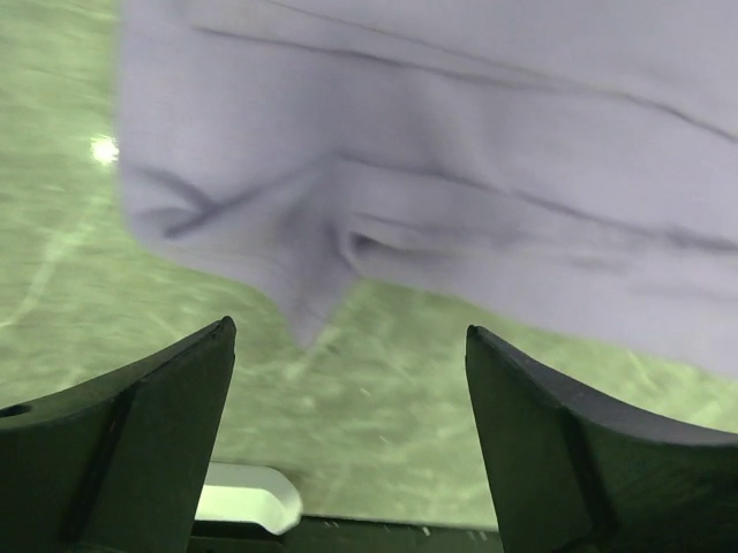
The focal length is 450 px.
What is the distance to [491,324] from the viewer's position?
0.267 metres

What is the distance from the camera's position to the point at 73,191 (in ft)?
0.649

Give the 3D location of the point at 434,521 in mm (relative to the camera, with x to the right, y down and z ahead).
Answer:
(52, 188, 348)

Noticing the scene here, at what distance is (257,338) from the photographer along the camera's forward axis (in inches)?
9.73

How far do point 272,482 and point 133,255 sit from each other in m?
0.163

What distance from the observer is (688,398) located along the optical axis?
32.6cm

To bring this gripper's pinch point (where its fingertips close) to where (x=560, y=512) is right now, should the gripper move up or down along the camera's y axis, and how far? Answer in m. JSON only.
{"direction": "down", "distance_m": 0.022}

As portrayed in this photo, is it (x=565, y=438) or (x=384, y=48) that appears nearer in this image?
(x=565, y=438)

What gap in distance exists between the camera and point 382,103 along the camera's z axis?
0.201 m

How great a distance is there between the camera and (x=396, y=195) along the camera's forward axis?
222mm

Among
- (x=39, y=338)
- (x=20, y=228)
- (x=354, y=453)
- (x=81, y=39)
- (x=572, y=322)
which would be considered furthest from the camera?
(x=354, y=453)

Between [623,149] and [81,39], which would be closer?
[81,39]

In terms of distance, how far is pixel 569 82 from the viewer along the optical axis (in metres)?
0.209

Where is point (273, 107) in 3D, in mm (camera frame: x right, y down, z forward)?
(-40, -74, 195)

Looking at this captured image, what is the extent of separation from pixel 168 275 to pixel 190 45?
106 millimetres

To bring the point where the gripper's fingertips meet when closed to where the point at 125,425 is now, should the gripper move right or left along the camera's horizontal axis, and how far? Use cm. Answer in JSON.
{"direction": "left", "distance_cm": 3.9}

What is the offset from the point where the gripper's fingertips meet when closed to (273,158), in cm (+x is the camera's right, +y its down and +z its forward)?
(-3.7, -7.3, 5.6)

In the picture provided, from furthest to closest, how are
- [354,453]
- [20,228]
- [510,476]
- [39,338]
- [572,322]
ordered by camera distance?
[354,453] → [572,322] → [39,338] → [20,228] → [510,476]

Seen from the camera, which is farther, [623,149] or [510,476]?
[623,149]

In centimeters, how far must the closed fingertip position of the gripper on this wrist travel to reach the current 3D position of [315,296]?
9.4

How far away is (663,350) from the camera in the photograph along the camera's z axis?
0.982 ft

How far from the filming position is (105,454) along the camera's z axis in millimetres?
77

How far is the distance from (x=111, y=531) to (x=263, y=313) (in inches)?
6.42

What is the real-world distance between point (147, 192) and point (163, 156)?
19mm

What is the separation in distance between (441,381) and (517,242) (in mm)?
99

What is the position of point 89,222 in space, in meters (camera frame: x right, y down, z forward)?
(-0.128, -0.026, 0.205)

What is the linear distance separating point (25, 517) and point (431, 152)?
0.640 ft
